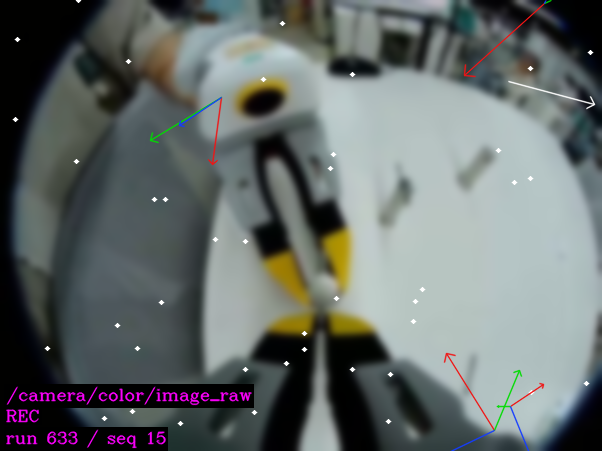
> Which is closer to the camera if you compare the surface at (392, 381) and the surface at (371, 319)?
the surface at (392, 381)
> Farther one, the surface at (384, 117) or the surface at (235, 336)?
the surface at (384, 117)
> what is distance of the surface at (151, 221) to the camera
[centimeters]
16.9cm
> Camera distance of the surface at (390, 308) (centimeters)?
15.9cm
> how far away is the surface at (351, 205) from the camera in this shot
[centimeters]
20.1cm
